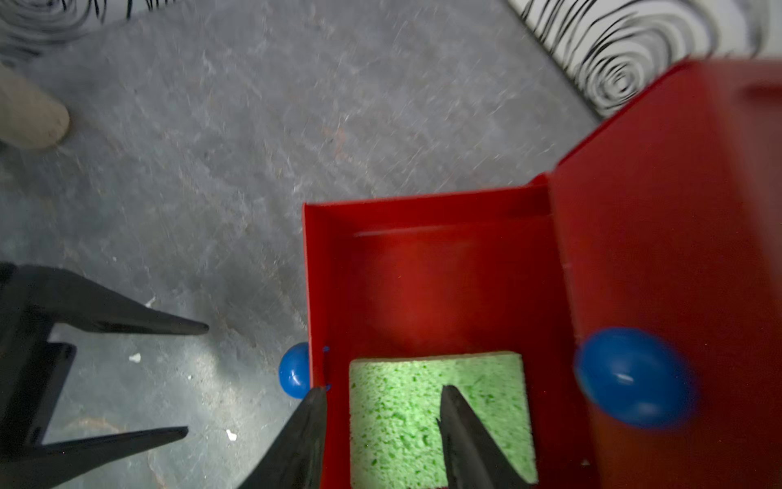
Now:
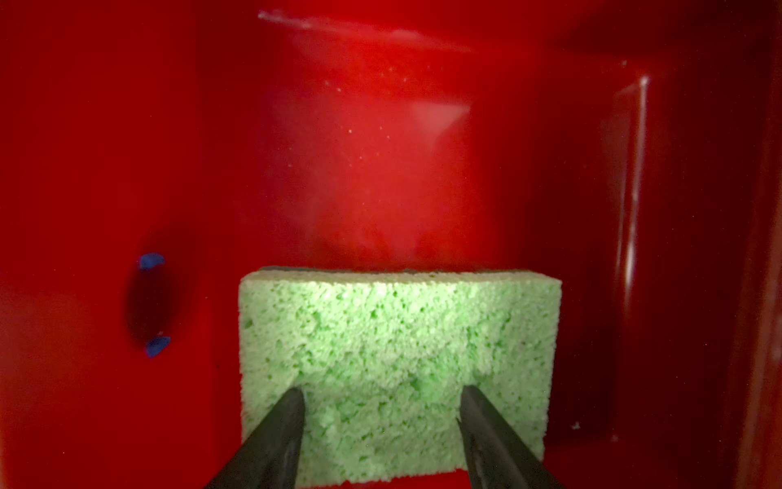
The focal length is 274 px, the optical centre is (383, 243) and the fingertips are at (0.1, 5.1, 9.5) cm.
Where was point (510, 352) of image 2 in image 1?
[497, 401]
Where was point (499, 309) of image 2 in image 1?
[485, 373]
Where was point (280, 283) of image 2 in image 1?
[368, 363]
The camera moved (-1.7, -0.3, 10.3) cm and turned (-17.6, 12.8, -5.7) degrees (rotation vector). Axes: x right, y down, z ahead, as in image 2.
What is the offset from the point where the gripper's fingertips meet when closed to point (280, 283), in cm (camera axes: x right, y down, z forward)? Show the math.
Match in image 1: (368, 363)
Lens distortion: small, but non-square pixels can throw off triangulation
Estimated depth: about 8.2 cm
Right of the camera = (x - centre x) * depth / focal length = (280 - 383) * 8.2 / 274 = -3.1 cm
Down from the camera = (y - centre y) * depth / focal length = (283 - 243) * 8.2 / 274 = 1.2 cm
From the fingertips = (right, down, depth) - fingertips = (-3.1, 1.2, 8.2) - (0.1, 5.1, 9.5) = (-3.2, -3.9, -1.3) cm
Between the fingers? no
